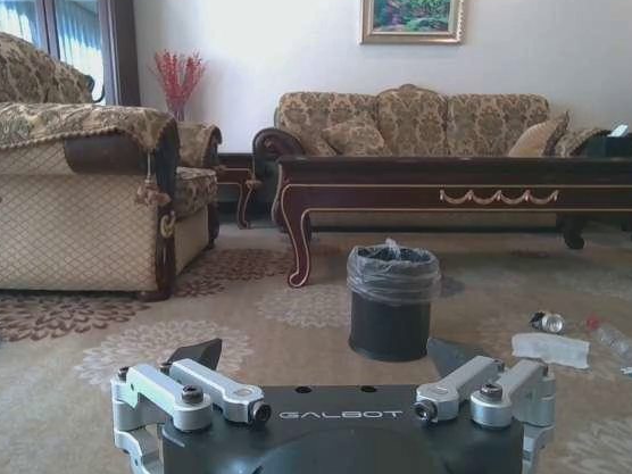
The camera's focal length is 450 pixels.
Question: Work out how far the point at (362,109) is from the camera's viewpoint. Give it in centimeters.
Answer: 339.5 cm

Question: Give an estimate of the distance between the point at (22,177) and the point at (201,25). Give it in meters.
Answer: 2.588 m

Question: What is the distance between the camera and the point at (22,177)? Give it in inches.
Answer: 56.4 in

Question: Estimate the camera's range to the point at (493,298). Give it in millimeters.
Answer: 1682 mm

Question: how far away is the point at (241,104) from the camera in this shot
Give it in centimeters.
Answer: 366.6 cm

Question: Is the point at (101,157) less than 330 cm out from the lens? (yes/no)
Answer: yes

